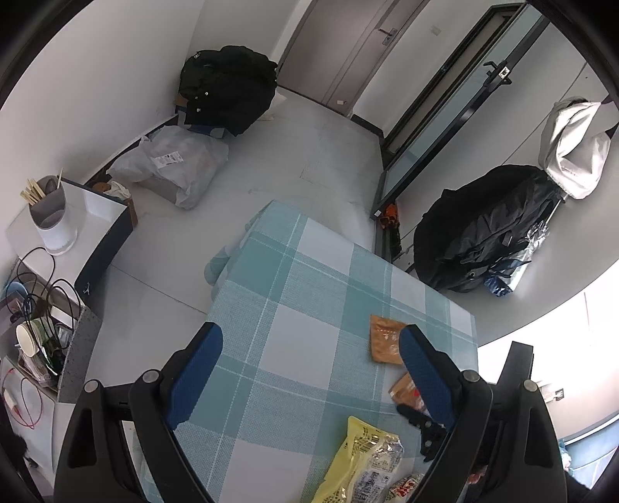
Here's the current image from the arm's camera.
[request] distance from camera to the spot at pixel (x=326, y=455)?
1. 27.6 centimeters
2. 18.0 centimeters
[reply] 2
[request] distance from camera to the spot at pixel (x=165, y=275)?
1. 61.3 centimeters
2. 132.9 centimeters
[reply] 1
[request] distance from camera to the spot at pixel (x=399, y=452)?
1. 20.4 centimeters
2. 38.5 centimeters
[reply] 1
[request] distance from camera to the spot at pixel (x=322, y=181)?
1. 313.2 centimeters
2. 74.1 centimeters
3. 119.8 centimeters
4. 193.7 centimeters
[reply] 3
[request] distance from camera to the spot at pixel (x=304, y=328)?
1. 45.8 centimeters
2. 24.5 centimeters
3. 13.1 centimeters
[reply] 2
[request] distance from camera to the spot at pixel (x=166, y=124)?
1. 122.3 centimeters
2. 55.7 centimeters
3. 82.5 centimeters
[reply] 3
